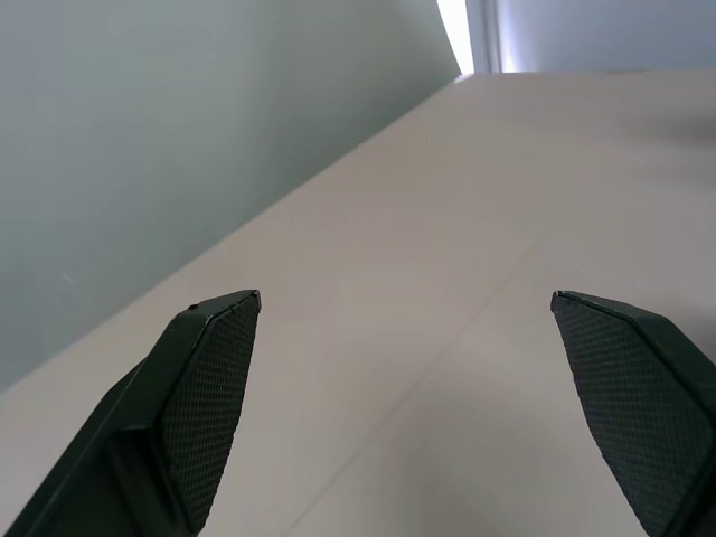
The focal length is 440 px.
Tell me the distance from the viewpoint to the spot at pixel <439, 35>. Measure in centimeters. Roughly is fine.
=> 90
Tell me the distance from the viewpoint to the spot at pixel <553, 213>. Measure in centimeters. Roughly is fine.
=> 45
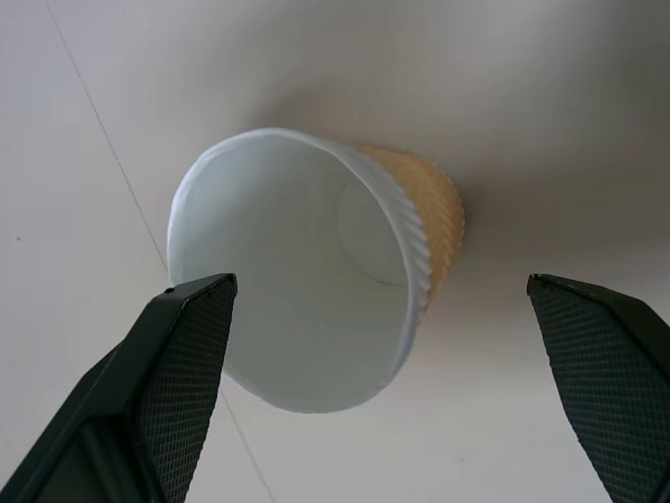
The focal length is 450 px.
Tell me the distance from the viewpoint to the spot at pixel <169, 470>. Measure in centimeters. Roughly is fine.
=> 7
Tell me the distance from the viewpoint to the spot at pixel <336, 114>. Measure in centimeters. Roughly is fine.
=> 19
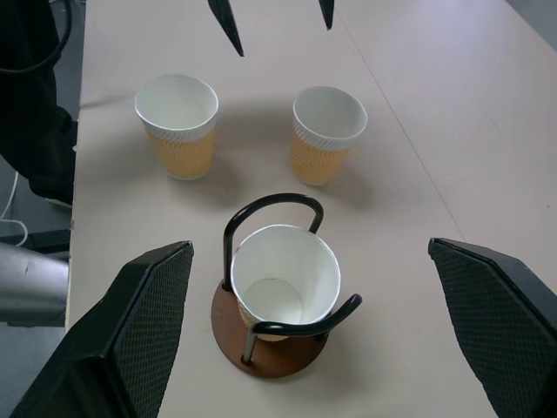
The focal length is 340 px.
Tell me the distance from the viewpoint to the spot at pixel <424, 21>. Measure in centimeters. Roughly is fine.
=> 61
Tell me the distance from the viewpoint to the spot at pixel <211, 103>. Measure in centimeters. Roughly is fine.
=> 33
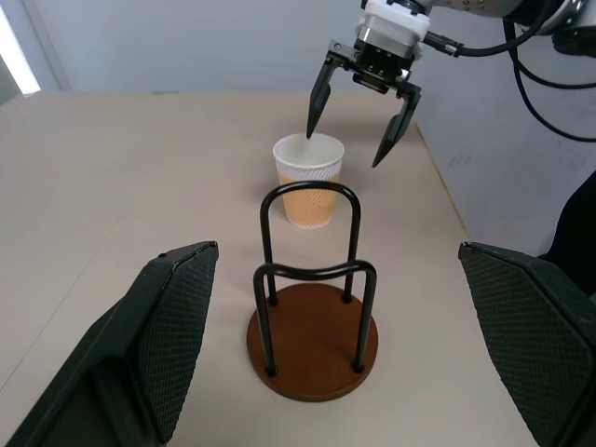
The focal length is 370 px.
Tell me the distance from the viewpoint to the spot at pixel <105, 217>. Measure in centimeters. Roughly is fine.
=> 42
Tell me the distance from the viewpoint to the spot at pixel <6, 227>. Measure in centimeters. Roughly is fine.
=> 41
